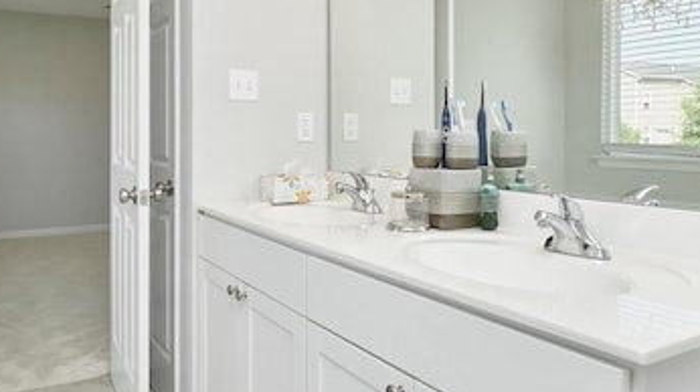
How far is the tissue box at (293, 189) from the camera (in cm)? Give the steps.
Edge pixels: (258, 189), (328, 189)
Actual size parallel to the image plane ≈ 24.9 cm
Size in the image = 328 − 258 = 70 px
Focal length ≈ 560 px
Distance = focal length × actual size / size in the image = 560 × 24.9 / 70 = 199.2 cm
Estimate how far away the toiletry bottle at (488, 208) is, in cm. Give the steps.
Edge pixels: (489, 181), (487, 230)
Actual size parallel to the image plane ≈ 12.8 cm
Size in the image = √((489 − 487)² + (230 − 181)²) = 49 px
Distance = focal length × actual size / size in the image = 560 × 12.8 / 49 = 146.3 cm
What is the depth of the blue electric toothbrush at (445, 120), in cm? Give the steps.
Edge pixels: (446, 82), (445, 168)
Actual size parallel to the image plane ≈ 26.5 cm
Size in the image = √((446 − 445)² + (168 − 82)²) = 86 px
Distance = focal length × actual size / size in the image = 560 × 26.5 / 86 = 172.6 cm
